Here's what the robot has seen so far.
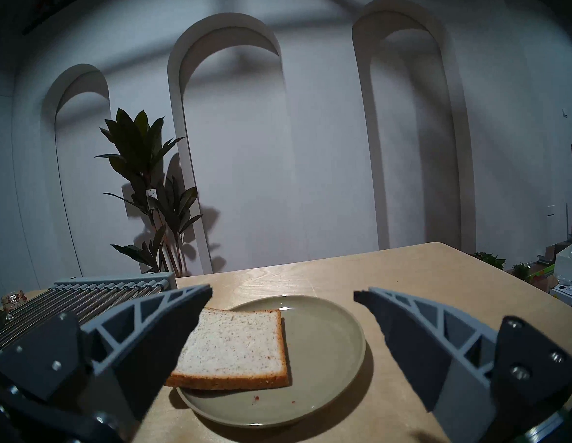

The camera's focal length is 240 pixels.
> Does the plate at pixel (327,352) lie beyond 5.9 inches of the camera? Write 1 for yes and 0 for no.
1
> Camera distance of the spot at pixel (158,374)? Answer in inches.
2.9 inches
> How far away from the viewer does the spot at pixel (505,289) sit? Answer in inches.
11.2 inches
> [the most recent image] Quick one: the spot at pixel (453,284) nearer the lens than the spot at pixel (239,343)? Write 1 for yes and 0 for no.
0
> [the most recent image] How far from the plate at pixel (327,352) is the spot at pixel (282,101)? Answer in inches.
70.6 inches
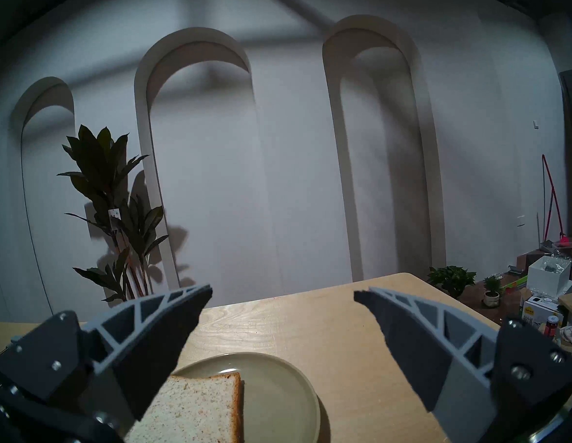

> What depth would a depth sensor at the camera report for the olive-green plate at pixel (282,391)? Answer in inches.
9.5 inches
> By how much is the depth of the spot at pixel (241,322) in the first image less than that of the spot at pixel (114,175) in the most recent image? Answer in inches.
42.0 inches
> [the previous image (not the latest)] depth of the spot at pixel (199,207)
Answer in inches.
71.5 inches
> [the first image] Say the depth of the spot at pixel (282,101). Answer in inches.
67.3 inches
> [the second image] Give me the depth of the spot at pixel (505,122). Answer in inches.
66.8 inches
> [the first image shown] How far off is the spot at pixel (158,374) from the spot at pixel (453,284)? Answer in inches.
15.7 inches
